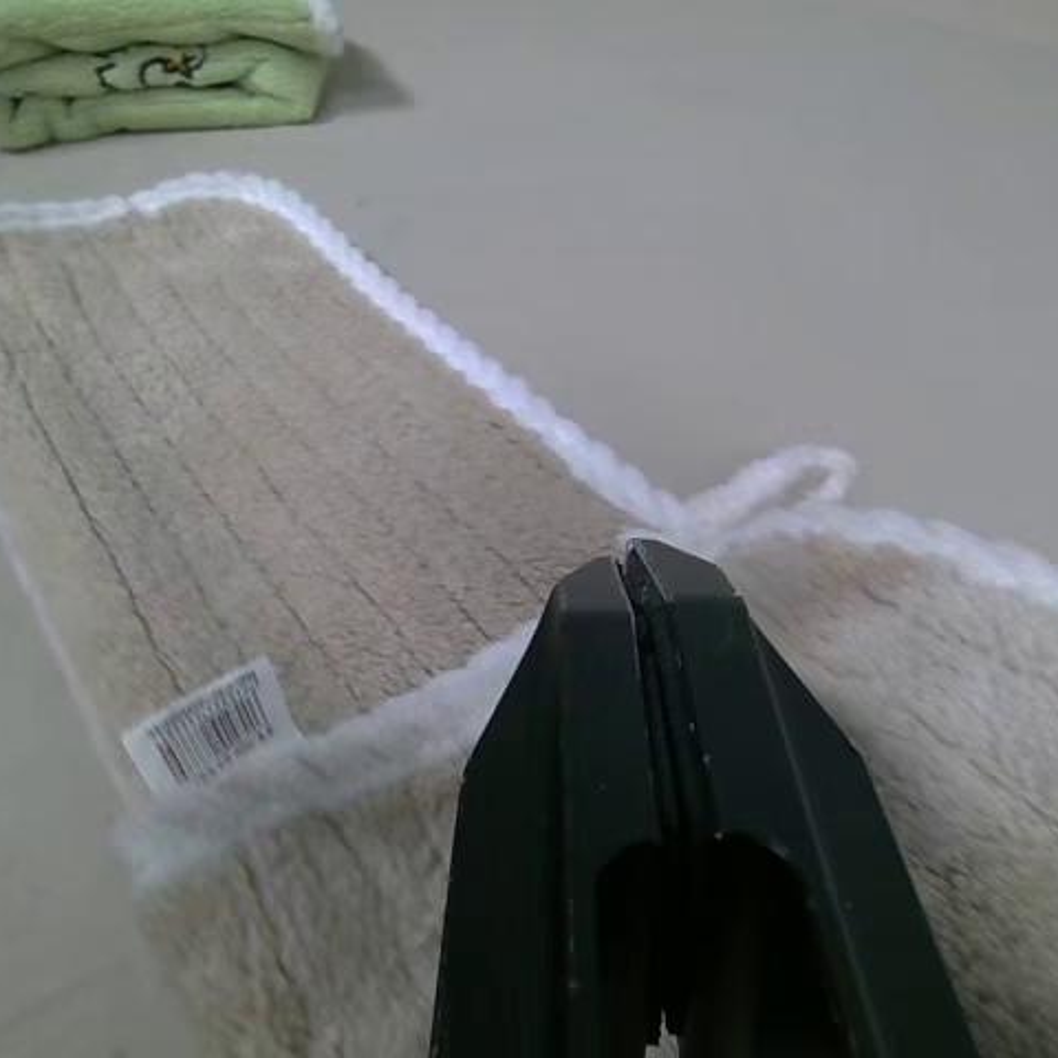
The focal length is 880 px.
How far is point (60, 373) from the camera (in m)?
0.19
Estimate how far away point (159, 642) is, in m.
0.13
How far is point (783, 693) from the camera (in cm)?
6.8
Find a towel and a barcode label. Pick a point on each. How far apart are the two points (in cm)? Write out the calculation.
Towel: at (34, 71), depth: about 35.1 cm
Barcode label: at (186, 743), depth: about 11.1 cm
Gap in the image plane: about 26.6 cm
Depth gap = 35.1 - 11.1 = 24.0 cm
Straight-line distance = sqrt(gap in the image plane^2 + depth gap^2) = sqrt(26.6^2 + 24.0^2) = 35.8 cm
